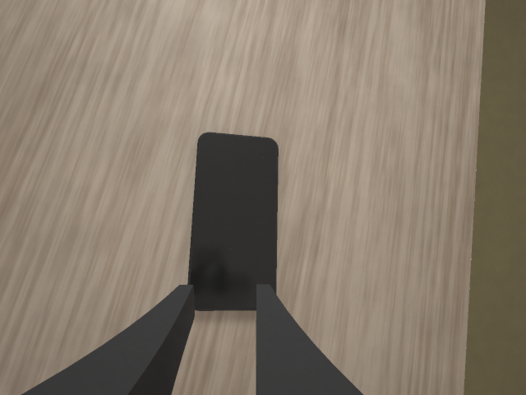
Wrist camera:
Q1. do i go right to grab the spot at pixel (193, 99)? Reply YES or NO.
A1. NO

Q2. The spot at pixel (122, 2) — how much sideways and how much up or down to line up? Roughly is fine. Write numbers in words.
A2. left by eleven centimetres and up by seventeen centimetres

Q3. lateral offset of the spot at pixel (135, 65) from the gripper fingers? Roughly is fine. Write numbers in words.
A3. left by ten centimetres

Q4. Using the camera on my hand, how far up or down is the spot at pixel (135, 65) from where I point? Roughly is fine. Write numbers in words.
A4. up by eleven centimetres

